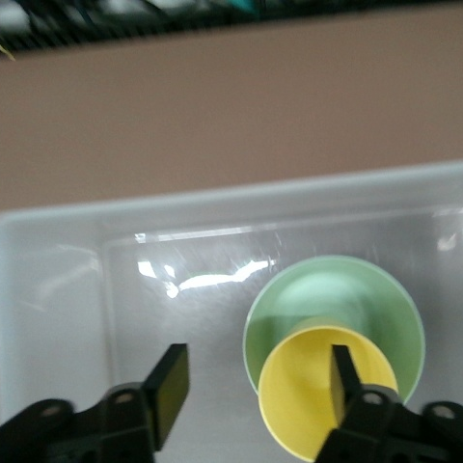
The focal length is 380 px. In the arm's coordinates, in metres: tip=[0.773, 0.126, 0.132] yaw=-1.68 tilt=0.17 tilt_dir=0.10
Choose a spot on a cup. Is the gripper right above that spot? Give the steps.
Cup: at (304, 409)
Where the gripper would land: (274, 330)
Error right in the image ≈ 0.021 m
Error up in the image ≈ -0.046 m
Image right, in the arm's axes = (cos(yaw), sin(yaw)) = (cos(-1.68), sin(-1.68)) = (-0.109, -0.994)
Image up, in the arm's axes = (-sin(yaw), cos(yaw)) = (0.994, -0.109)
Move = error right * image right + error up * image up = 0.021 * (-0.109, -0.994) + (-0.046) * (0.994, -0.109) = (-0.048, -0.016) m
Goal = tip + move = (0.773, 0.126) + (-0.048, -0.016) = (0.725, 0.110) m
Distance to move = sqrt((-0.048)^2 + (-0.016)^2) = 0.051 m
Lined up (within 0.02 m)? 0.051 >= 0.02, so no
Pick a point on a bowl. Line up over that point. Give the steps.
Bowl: at (356, 294)
Where the gripper would land: (274, 330)
Error right in the image ≈ 0.064 m
Error up in the image ≈ 0.026 m
Image right, in the arm's axes = (cos(yaw), sin(yaw)) = (cos(-1.68), sin(-1.68)) = (-0.109, -0.994)
Image up, in the arm's axes = (-sin(yaw), cos(yaw)) = (0.994, -0.109)
Move = error right * image right + error up * image up = 0.064 * (-0.109, -0.994) + 0.026 * (0.994, -0.109) = (0.019, -0.066) m
Goal = tip + move = (0.773, 0.126) + (0.019, -0.066) = (0.792, 0.060) m
Distance to move = sqrt(0.019^2 + (-0.066)^2) = 0.069 m
Lined up before the move (within 0.02 m)? 0.069 >= 0.02, so no
